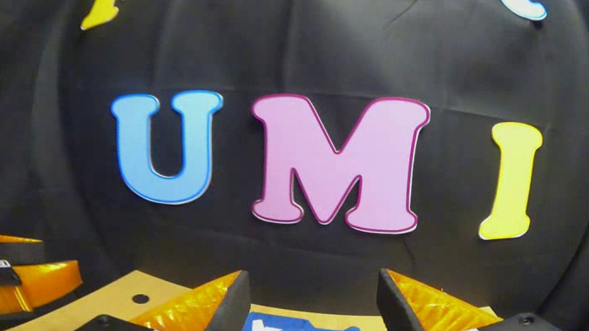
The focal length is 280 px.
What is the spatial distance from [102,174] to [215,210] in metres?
0.424

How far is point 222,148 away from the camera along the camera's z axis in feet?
2.030

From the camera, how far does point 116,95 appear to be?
643 mm

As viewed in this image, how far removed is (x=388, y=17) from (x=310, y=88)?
276mm

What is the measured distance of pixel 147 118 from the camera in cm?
64.0

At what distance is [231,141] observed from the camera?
2.008 feet

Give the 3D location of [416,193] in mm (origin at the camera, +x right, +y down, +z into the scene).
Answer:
(259, 69, 532)

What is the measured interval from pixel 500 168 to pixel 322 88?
0.470 m

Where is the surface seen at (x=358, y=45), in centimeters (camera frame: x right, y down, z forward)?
(13.7, -29.9, 53.0)

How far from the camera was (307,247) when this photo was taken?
24.32 inches

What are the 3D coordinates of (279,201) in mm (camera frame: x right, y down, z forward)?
(-34, 93, 606)

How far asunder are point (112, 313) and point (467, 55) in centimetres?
123.1

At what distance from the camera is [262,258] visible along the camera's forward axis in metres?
0.653

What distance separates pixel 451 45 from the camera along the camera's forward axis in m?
0.501

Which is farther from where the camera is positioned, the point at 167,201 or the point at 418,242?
the point at 167,201

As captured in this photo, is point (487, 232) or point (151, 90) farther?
point (151, 90)

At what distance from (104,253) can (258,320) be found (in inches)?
24.75

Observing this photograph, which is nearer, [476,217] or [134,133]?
[476,217]

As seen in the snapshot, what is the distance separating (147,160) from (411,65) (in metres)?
0.712

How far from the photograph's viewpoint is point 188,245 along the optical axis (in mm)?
691

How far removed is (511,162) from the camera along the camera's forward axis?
493mm
